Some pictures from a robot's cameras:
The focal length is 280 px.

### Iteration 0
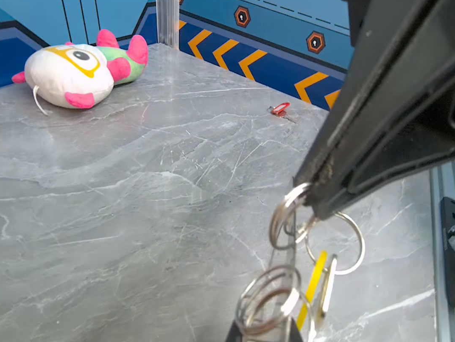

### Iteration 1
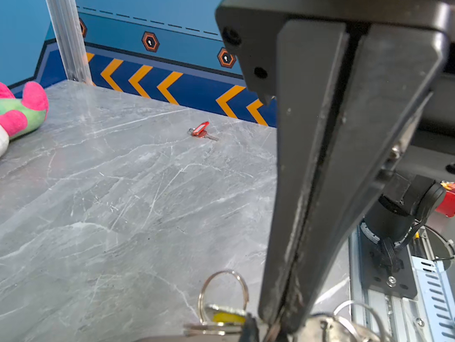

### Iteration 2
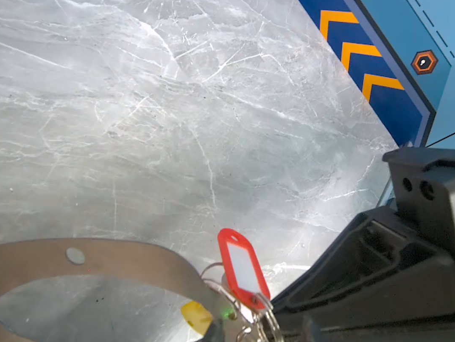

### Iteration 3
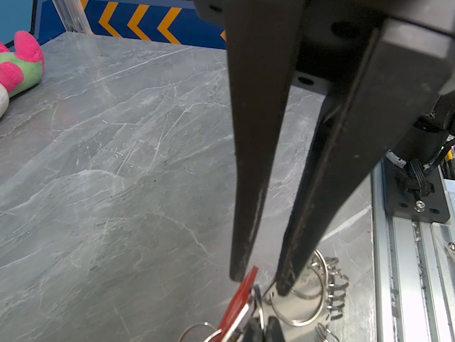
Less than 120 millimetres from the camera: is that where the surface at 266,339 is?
Yes.
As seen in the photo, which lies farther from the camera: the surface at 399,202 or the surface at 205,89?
Of the surface at 399,202 and the surface at 205,89, the more distant from the viewpoint is the surface at 205,89.
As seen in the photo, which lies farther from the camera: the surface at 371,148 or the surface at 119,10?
Of the surface at 371,148 and the surface at 119,10, the one sitting further away is the surface at 119,10.
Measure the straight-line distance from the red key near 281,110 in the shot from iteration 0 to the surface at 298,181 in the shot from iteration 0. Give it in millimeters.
The vector from the red key near 281,110 in the shot from iteration 0 to the surface at 298,181 in the shot from iteration 0 has a length of 516 millimetres.
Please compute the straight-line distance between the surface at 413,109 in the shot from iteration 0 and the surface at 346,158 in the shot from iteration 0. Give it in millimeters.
The surface at 413,109 in the shot from iteration 0 and the surface at 346,158 in the shot from iteration 0 are 25 millimetres apart.
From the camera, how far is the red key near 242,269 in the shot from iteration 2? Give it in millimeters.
The camera is separated from the red key near 242,269 in the shot from iteration 2 by 136 millimetres.
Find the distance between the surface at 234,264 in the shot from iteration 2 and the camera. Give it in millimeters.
The surface at 234,264 in the shot from iteration 2 appears at a camera distance of 135 millimetres.
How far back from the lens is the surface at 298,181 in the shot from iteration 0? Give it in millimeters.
Judging by eye, the surface at 298,181 in the shot from iteration 0 is 89 millimetres from the camera.
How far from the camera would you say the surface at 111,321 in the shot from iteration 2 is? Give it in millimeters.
The camera depth at the surface at 111,321 in the shot from iteration 2 is 222 millimetres.
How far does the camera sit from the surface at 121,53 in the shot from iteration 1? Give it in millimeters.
In camera coordinates, the surface at 121,53 in the shot from iteration 1 has a depth of 774 millimetres.
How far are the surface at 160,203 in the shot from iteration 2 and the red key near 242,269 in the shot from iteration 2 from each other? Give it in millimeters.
The vector from the surface at 160,203 in the shot from iteration 2 to the red key near 242,269 in the shot from iteration 2 has a length of 154 millimetres.
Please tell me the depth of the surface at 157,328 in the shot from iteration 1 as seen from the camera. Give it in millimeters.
Looking through the camera, the surface at 157,328 in the shot from iteration 1 is about 312 millimetres away.
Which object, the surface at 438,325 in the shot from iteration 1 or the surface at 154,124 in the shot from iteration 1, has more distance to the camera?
Comparing the surface at 438,325 in the shot from iteration 1 with the surface at 154,124 in the shot from iteration 1, the object at greater depth is the surface at 154,124 in the shot from iteration 1.
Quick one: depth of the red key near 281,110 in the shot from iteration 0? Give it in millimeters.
The red key near 281,110 in the shot from iteration 0 is at a depth of 582 millimetres.
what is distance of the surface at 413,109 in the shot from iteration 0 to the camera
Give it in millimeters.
Looking through the camera, the surface at 413,109 in the shot from iteration 0 is about 80 millimetres away.
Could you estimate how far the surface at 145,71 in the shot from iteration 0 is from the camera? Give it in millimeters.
Measured from the camera, the surface at 145,71 in the shot from iteration 0 is 641 millimetres away.
